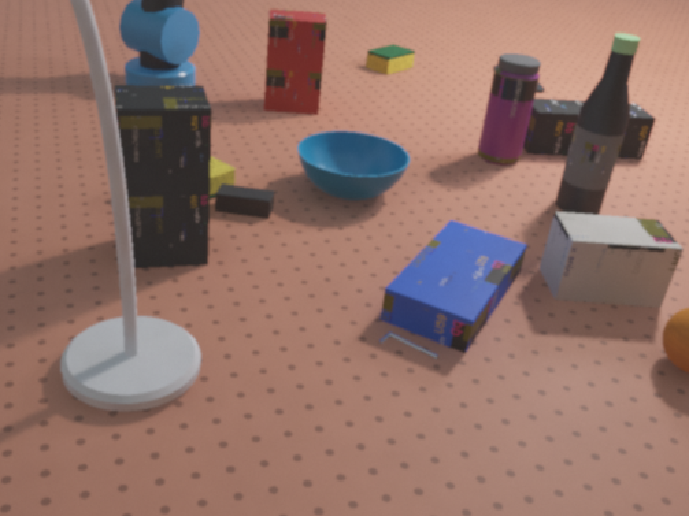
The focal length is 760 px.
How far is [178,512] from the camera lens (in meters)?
0.54

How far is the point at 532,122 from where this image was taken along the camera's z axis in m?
1.18

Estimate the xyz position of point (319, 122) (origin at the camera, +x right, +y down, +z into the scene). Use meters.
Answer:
(-0.040, -0.219, 1.219)

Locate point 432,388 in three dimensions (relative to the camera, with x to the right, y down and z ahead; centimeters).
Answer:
(7.8, 11.6, 68.4)

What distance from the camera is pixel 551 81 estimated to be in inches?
60.89

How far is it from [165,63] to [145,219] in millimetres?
567

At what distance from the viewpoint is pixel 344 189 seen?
945 mm

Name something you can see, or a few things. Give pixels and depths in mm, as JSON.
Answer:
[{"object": "jar", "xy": [508, 108], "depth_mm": 1093}, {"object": "box", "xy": [166, 171], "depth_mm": 747}]

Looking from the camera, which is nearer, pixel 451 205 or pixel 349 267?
pixel 349 267

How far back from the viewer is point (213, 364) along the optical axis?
677 mm

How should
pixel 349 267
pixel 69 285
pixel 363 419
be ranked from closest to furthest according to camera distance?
pixel 363 419 → pixel 69 285 → pixel 349 267

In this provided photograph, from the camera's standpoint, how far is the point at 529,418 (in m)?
0.67

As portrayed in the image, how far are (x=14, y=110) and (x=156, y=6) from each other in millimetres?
280

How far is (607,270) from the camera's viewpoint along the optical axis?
816mm

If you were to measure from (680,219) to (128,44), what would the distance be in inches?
35.28

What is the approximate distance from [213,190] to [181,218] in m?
0.17

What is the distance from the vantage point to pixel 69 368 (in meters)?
0.62

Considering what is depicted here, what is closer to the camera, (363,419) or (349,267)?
(363,419)
